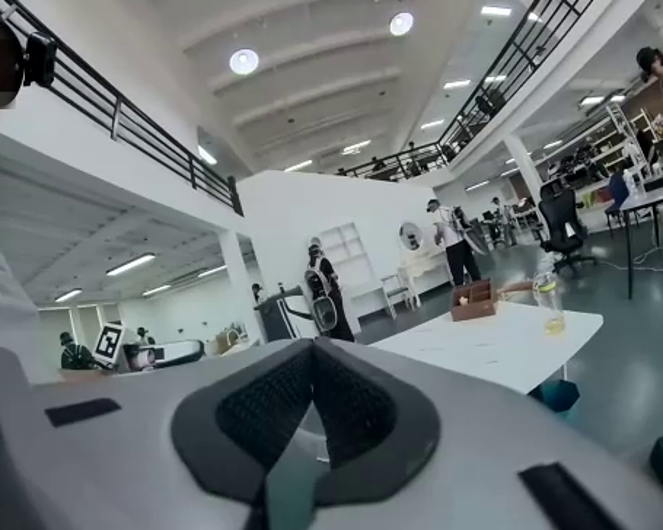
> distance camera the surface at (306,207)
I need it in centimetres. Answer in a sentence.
I'd estimate 416 cm.
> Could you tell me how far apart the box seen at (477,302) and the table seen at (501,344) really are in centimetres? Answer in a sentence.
It's about 27 cm.
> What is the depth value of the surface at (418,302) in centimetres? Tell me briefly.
About 375 cm.
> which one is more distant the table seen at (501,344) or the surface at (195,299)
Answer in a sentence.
It's the surface at (195,299).
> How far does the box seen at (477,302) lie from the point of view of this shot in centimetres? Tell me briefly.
83 cm, roughly.
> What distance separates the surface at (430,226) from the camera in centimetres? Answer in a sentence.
I'd say 419 cm.
